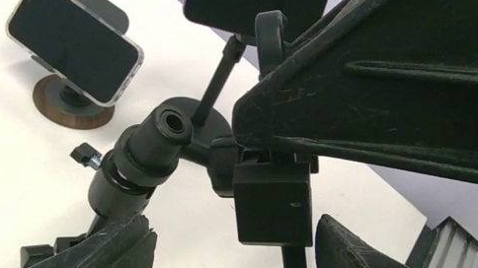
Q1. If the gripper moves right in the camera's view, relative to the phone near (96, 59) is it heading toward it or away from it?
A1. away from it

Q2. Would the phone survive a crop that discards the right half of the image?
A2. yes

